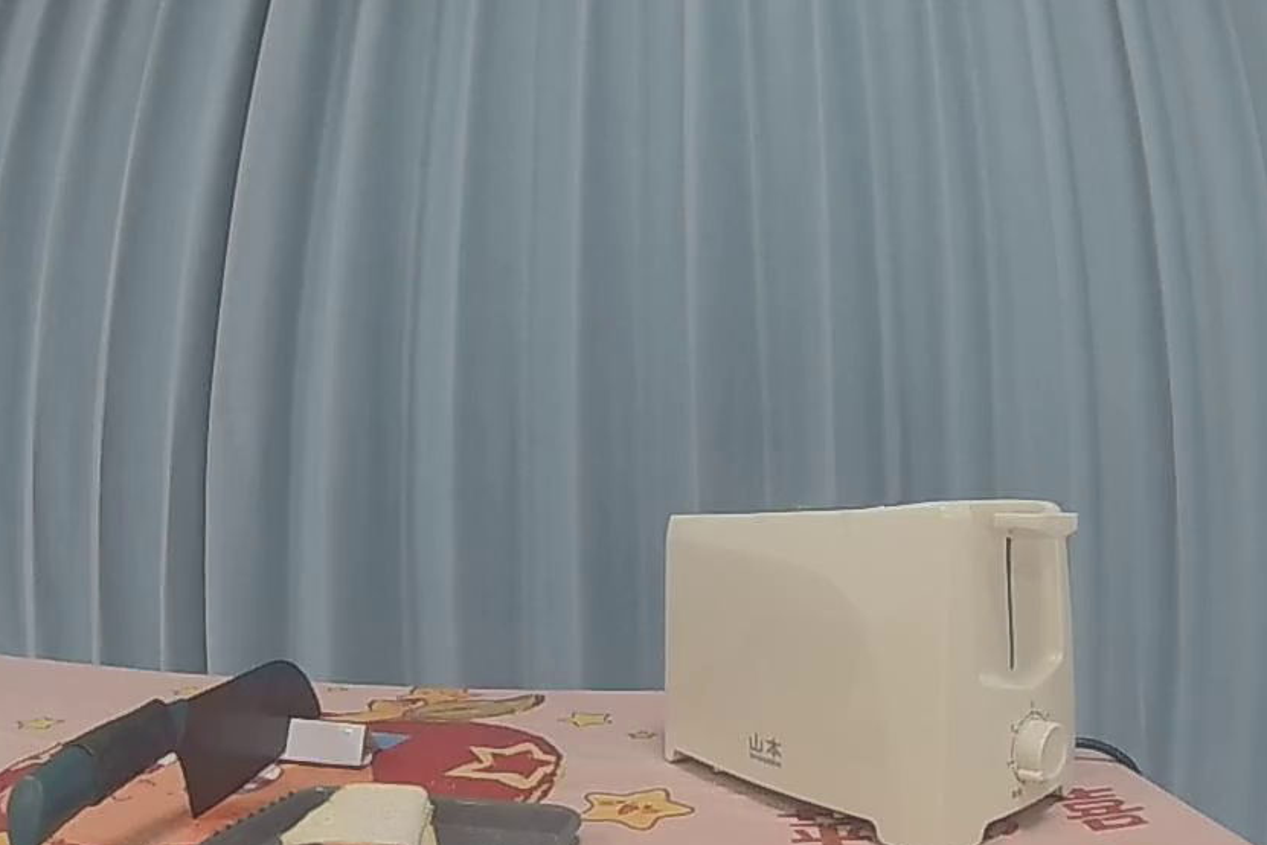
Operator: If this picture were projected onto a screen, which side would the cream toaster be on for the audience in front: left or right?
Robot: right
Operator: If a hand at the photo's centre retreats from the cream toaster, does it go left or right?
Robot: left
